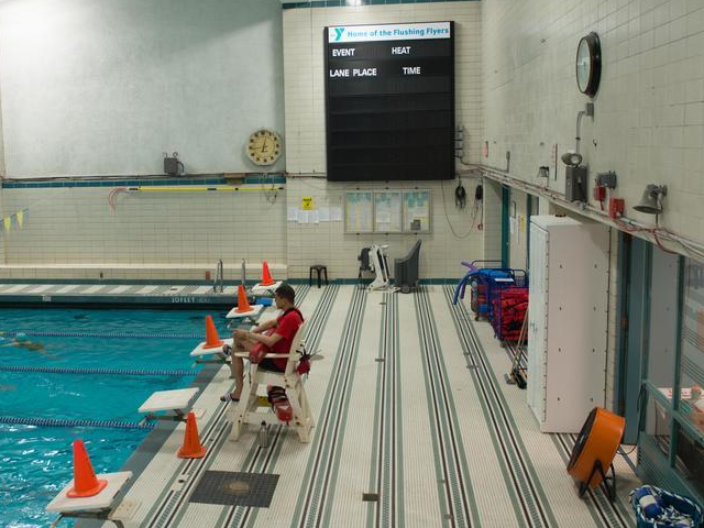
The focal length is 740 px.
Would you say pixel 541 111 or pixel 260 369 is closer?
pixel 260 369

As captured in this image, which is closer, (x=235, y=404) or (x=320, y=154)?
(x=235, y=404)

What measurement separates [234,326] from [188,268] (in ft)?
9.39

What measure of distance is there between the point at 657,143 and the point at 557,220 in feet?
5.82

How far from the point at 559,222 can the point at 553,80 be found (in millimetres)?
1646

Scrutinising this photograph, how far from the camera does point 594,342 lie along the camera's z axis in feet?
19.8

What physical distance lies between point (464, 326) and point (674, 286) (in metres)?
4.84

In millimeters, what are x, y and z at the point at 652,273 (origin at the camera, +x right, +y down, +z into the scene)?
(2002, 57, 5226)

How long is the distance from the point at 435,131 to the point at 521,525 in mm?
8021

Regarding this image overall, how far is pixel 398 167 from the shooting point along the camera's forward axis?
477 inches

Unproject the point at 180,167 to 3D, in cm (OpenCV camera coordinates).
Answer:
(-305, -171, 1297)

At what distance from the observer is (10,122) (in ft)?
43.1

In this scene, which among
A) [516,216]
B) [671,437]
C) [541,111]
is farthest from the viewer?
[516,216]

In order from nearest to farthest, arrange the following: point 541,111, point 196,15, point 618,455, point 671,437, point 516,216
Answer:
1. point 671,437
2. point 618,455
3. point 541,111
4. point 516,216
5. point 196,15

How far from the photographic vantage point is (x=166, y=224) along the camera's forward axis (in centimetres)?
1326

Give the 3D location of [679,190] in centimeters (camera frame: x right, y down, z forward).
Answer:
(171, -39, 410)

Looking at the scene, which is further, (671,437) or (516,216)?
(516,216)

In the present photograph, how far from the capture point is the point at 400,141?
39.4 feet

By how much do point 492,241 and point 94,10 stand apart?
797cm

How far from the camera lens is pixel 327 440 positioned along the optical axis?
6.22 m

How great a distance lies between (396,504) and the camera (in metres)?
5.13

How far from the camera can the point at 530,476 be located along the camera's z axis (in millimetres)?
5531

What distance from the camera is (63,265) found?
523 inches
